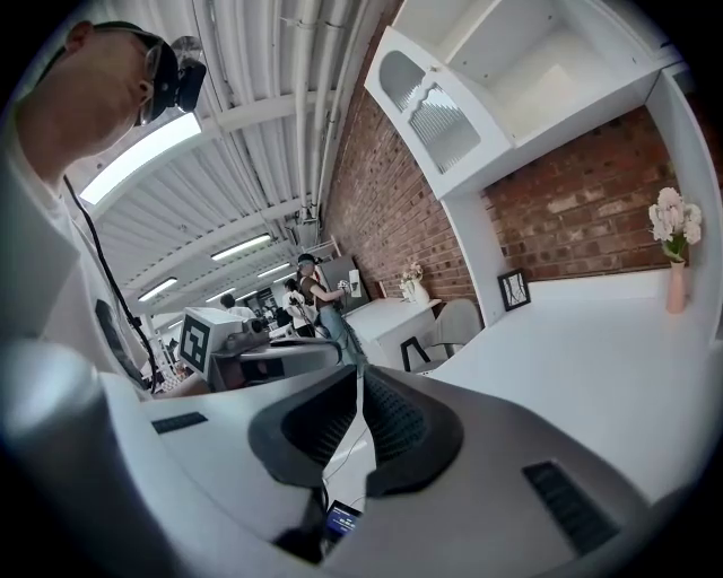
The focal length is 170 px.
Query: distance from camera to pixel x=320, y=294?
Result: Looking through the camera, pixel x=320, y=294 is about 1.88 metres away.
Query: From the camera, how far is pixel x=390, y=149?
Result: In camera coordinates, pixel x=390, y=149 has a depth of 0.99 metres.
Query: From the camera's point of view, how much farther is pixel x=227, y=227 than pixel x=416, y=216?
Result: The depth gap between pixel x=416, y=216 and the farther pixel x=227, y=227 is 1.48 metres.
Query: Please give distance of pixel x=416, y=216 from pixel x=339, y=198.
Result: The distance from pixel x=416, y=216 to pixel x=339, y=198 is 1.54 metres.
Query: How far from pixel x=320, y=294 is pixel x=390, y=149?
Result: The distance of pixel x=390, y=149 from pixel x=320, y=294 is about 1.52 metres.
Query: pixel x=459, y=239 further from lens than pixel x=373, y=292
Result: No.
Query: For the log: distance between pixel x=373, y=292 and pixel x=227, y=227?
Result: Measured in 3D, the distance from pixel x=373, y=292 to pixel x=227, y=227 is 2.89 metres.
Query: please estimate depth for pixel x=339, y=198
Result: The depth of pixel x=339, y=198 is 2.23 metres.
